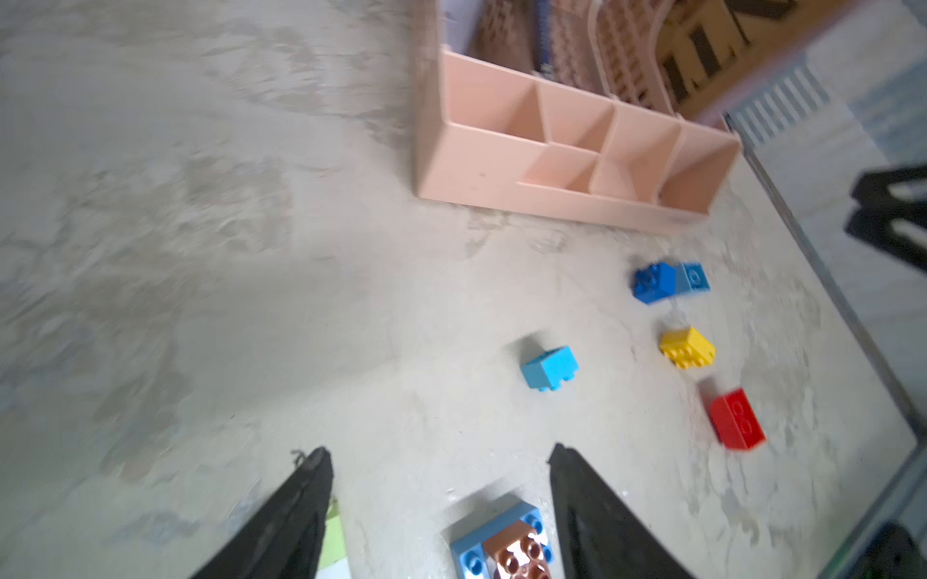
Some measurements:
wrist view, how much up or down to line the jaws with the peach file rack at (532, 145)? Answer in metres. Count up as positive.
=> +0.064
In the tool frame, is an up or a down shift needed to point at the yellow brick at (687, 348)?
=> down
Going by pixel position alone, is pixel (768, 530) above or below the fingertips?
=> below
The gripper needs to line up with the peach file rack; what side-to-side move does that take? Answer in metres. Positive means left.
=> -0.061
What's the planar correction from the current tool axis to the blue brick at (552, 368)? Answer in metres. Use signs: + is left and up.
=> -0.079, -0.080
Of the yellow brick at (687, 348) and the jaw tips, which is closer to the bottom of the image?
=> the jaw tips
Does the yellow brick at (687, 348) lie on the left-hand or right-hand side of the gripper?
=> right
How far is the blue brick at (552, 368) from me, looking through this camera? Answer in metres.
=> 0.248
